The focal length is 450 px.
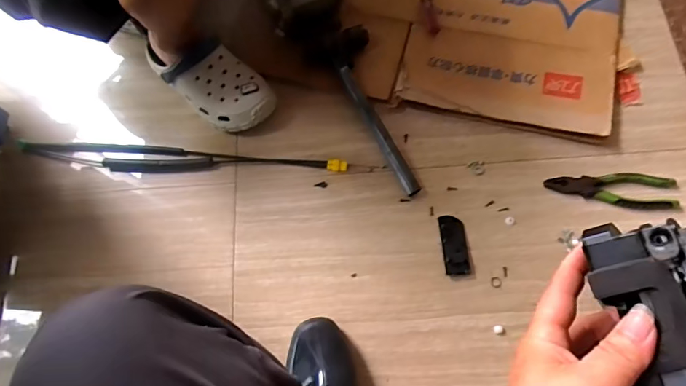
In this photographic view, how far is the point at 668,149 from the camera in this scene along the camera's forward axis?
753 millimetres

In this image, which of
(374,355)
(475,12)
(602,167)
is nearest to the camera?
(374,355)

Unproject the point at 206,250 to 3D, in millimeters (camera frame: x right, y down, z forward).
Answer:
(-232, 98, 756)

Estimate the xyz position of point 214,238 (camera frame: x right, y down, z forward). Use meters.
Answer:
(-0.221, 0.078, 0.765)

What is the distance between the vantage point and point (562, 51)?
80.7 centimetres

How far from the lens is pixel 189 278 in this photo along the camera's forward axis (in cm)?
73.7

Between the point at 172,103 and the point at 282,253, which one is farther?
the point at 172,103

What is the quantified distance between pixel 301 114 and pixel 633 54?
24.09 inches

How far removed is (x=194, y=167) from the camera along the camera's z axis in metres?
0.816

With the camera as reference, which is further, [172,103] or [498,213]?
[172,103]

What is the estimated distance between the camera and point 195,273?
73.9cm

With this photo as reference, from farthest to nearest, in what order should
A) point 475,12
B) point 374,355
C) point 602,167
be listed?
point 475,12
point 602,167
point 374,355

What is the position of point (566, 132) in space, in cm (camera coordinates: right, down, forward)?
(37.9, -10.2, 75.5)

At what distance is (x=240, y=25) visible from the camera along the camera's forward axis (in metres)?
0.842

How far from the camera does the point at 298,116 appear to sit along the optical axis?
817mm

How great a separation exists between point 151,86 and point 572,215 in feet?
2.678

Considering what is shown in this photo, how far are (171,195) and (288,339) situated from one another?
339 mm

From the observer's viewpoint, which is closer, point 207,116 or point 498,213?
point 498,213

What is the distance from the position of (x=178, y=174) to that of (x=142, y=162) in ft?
0.227

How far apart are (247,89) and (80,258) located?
0.424m

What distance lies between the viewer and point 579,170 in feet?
2.415

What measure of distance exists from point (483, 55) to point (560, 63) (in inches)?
5.26

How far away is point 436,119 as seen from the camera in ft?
2.597
